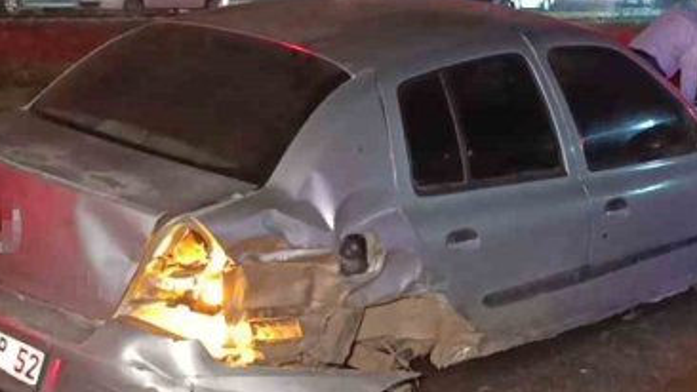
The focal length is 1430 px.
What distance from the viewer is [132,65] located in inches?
227

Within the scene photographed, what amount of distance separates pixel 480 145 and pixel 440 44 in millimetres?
434

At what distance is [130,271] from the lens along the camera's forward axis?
4.57 m

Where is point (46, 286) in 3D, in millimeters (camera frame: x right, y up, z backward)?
(-996, -299, -4790)

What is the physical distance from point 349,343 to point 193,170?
0.84 m

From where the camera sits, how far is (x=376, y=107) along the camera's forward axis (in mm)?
5181

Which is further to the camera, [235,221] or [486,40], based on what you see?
[486,40]

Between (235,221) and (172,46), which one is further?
(172,46)

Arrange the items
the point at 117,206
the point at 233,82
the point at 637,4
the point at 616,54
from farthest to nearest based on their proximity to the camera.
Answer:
the point at 637,4
the point at 616,54
the point at 233,82
the point at 117,206

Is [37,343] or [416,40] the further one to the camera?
[416,40]

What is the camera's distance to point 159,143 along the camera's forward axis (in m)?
5.19

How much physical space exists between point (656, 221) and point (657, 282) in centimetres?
34

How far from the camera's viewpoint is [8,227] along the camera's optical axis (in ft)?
16.1

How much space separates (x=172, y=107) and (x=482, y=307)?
141cm

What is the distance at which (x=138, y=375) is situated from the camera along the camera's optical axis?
4537 millimetres

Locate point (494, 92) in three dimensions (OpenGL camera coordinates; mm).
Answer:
(585, 416, -5700)

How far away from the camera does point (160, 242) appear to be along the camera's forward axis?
14.9 feet

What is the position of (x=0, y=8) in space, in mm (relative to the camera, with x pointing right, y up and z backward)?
(-8262, 4473, -34540)

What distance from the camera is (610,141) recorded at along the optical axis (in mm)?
6193

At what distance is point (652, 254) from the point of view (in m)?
6.40

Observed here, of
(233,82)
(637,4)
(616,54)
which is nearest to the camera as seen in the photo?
(233,82)

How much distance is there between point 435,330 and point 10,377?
5.16 feet

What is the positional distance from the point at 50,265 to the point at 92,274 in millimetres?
204
